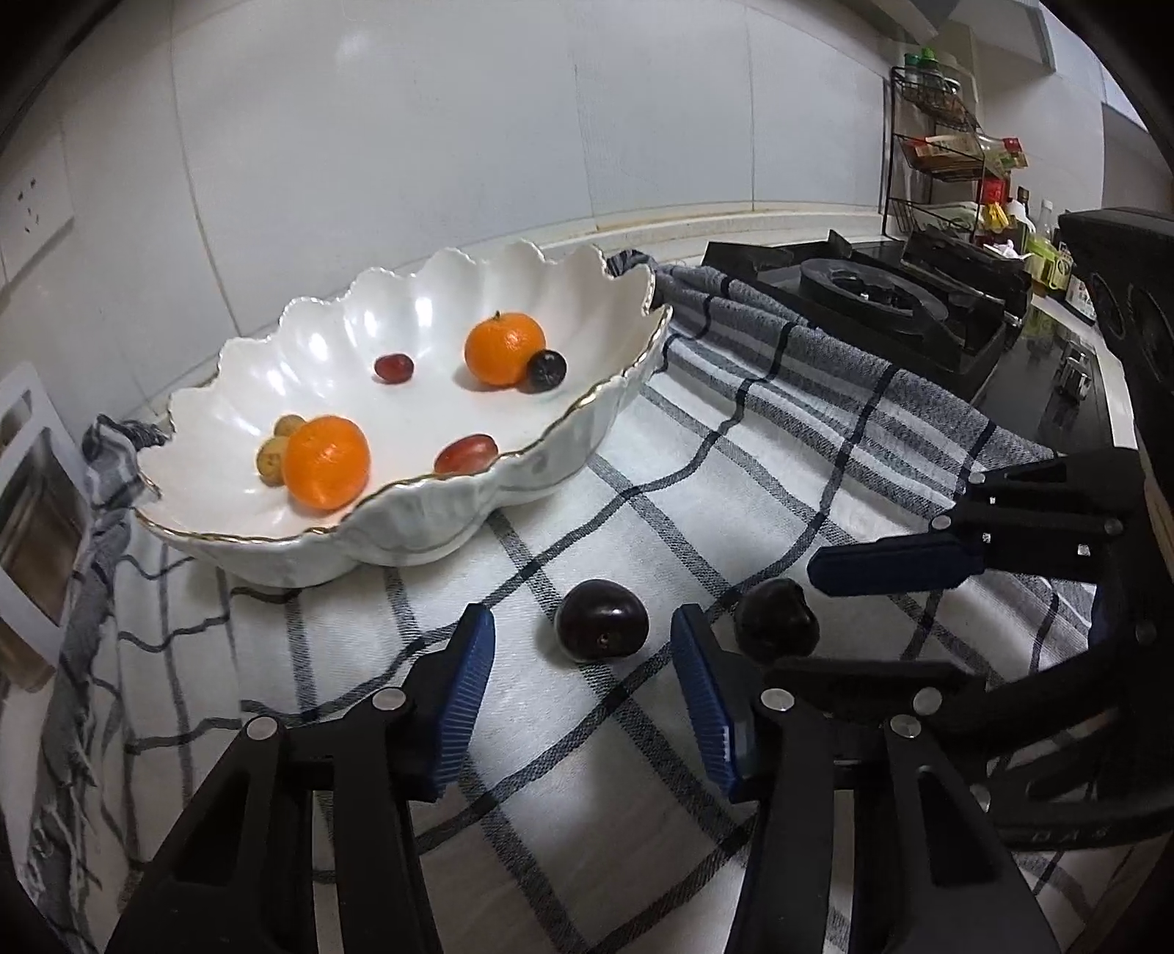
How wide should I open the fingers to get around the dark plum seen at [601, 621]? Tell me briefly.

About 29 millimetres, judging by the image.

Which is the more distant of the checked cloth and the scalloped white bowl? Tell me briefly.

The scalloped white bowl is farther.

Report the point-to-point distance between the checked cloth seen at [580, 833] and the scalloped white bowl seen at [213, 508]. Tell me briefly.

I'd say 202 millimetres.

